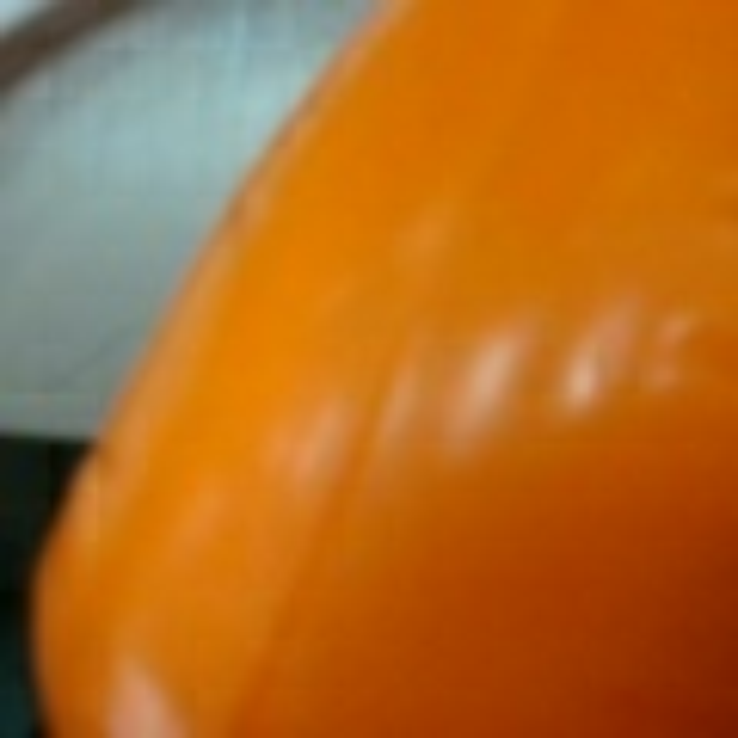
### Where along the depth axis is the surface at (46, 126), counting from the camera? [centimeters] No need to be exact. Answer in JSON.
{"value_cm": 8}

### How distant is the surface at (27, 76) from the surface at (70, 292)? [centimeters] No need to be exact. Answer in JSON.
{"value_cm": 2}

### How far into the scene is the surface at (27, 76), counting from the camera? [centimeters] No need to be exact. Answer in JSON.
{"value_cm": 8}

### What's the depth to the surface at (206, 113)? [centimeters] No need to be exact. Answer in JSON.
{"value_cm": 8}

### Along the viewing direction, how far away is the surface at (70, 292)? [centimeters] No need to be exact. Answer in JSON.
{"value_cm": 8}

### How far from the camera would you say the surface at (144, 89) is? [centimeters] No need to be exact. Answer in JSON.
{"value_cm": 8}

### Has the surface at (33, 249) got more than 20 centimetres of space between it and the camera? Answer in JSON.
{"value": false}

